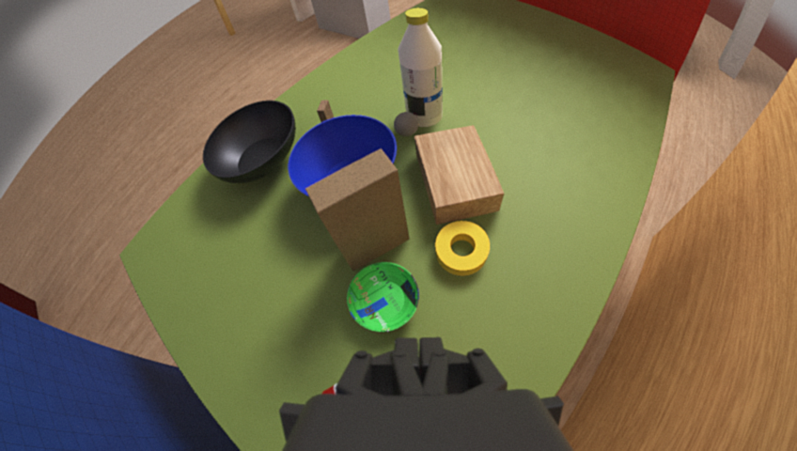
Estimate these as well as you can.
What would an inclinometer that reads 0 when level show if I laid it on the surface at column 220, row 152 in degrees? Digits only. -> 54
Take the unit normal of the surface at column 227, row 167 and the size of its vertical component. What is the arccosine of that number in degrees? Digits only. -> 42
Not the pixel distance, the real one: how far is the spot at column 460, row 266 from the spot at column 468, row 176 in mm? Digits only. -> 120
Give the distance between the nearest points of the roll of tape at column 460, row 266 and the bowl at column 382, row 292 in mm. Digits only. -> 41
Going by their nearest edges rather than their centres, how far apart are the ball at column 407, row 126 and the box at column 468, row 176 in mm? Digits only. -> 33
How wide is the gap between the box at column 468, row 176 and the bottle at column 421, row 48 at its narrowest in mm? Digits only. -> 58
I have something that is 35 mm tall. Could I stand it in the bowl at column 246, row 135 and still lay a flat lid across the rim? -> yes
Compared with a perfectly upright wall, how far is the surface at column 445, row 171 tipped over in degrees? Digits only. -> 90
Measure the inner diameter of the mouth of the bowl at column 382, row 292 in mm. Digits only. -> 83
